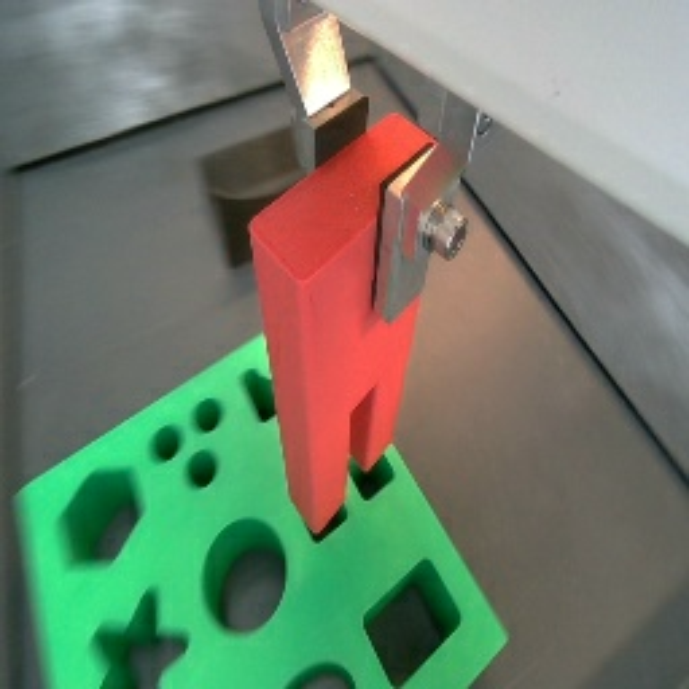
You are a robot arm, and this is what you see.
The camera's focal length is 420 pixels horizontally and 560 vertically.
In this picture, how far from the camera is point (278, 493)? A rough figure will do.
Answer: 11 in
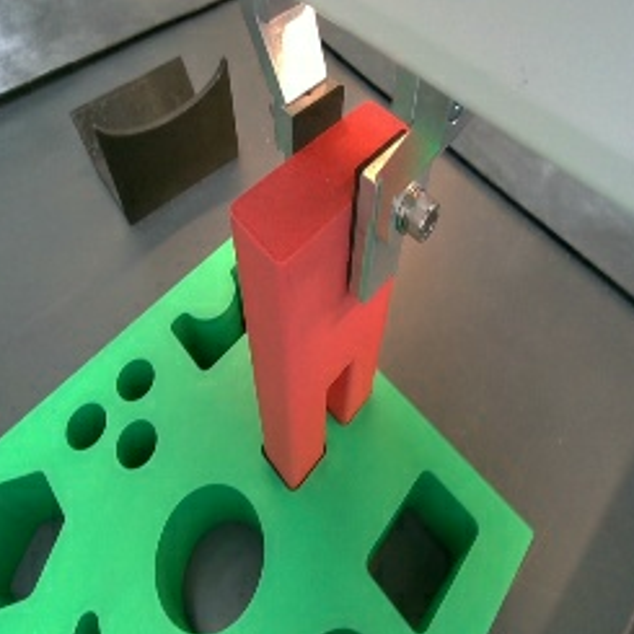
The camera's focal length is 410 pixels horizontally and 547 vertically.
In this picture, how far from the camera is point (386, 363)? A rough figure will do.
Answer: 12 in
